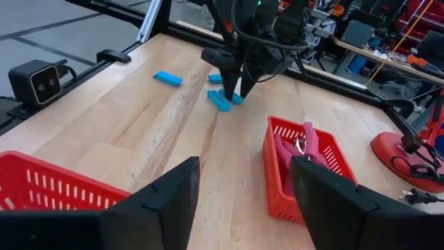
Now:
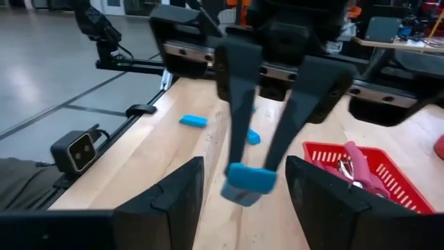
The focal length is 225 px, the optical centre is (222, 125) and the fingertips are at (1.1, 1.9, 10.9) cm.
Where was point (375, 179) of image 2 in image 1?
[321, 157]
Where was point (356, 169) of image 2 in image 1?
[308, 147]
